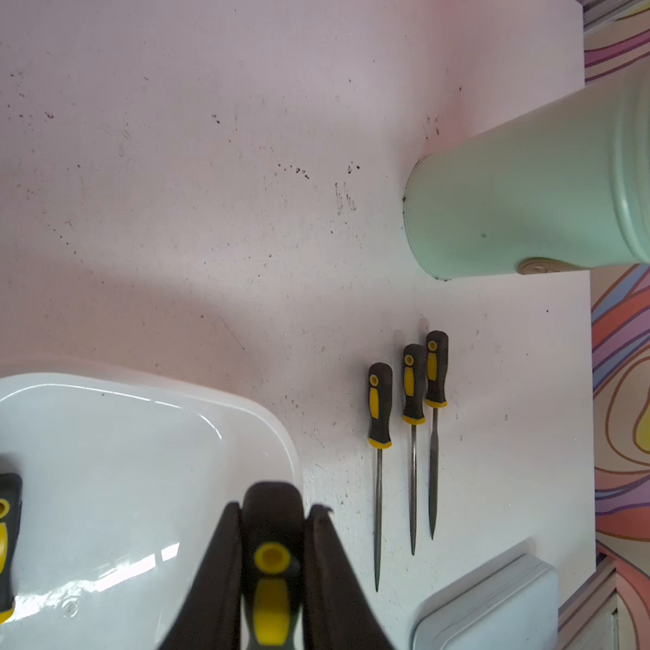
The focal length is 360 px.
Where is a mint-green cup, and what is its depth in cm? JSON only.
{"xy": [556, 193], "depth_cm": 21.4}
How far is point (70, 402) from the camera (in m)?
0.186
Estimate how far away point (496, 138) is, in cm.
25.1
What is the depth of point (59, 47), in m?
0.185
